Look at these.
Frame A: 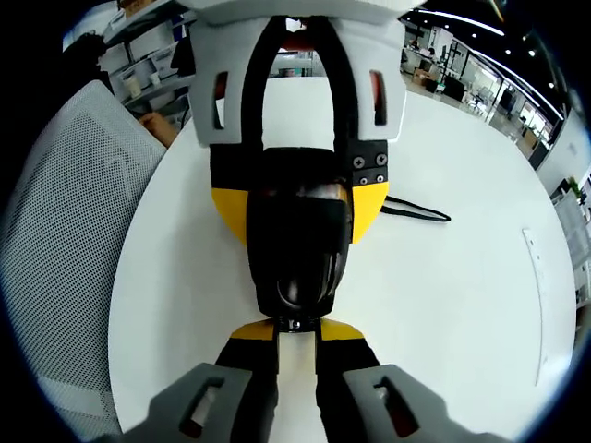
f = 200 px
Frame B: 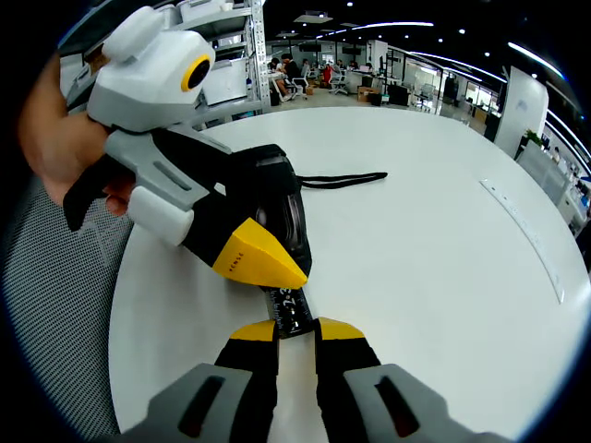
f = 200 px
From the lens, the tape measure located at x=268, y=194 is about 107 millimetres away.
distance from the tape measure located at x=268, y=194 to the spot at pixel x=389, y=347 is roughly 128 millimetres
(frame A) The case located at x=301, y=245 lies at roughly 74 millimetres from the camera.
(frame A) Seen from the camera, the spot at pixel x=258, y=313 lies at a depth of 126 millimetres.
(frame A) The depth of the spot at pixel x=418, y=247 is 149 millimetres.
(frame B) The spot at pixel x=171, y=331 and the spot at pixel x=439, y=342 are 207 millimetres apart.
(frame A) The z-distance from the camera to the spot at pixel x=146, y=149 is 201 millimetres.
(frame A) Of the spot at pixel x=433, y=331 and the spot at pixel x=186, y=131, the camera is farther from the spot at pixel x=186, y=131.
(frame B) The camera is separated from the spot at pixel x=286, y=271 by 102 millimetres.
